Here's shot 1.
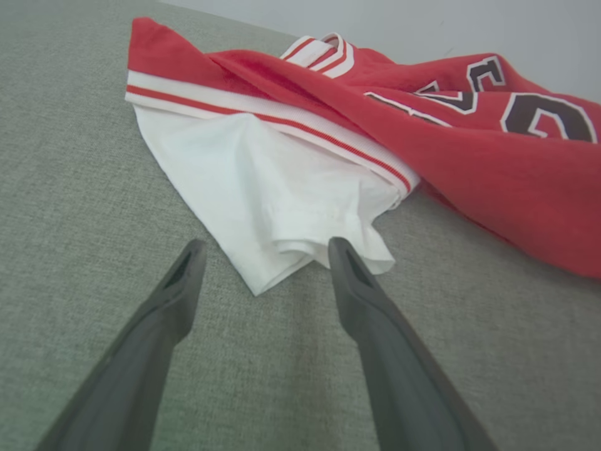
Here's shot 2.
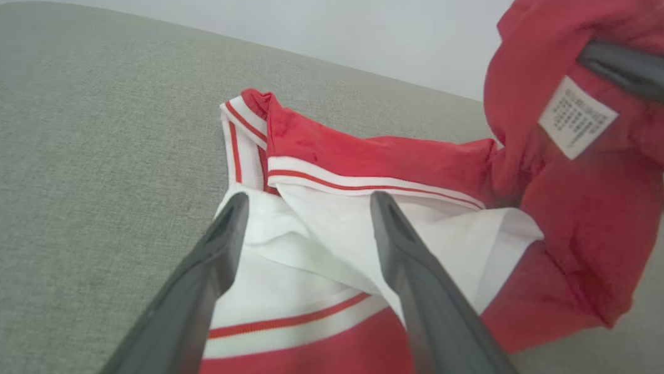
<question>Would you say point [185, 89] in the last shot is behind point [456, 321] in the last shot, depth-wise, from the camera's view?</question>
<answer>Yes</answer>
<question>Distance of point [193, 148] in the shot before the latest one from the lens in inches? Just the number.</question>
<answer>6.0</answer>
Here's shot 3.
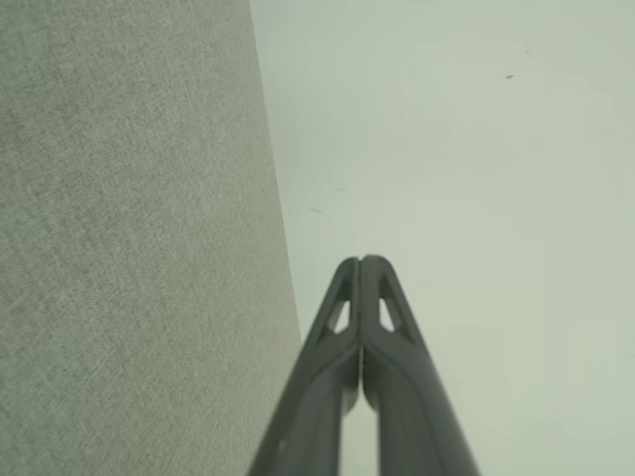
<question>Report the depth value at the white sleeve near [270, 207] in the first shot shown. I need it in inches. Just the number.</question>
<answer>4.9</answer>
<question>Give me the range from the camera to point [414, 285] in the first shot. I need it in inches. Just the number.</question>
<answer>5.8</answer>
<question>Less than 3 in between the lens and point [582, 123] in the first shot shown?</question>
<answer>No</answer>
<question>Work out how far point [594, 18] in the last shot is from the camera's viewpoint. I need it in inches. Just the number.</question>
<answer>17.8</answer>
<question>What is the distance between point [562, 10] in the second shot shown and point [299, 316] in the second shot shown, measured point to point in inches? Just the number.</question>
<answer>7.3</answer>
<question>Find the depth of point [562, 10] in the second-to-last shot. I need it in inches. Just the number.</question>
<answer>5.5</answer>
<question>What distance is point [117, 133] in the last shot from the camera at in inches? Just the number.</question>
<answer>9.4</answer>
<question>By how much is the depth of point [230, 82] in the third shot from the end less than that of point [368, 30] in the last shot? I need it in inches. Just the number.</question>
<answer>13.0</answer>
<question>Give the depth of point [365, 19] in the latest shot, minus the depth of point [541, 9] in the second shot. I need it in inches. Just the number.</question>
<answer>13.8</answer>
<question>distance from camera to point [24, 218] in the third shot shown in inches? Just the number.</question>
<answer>7.1</answer>
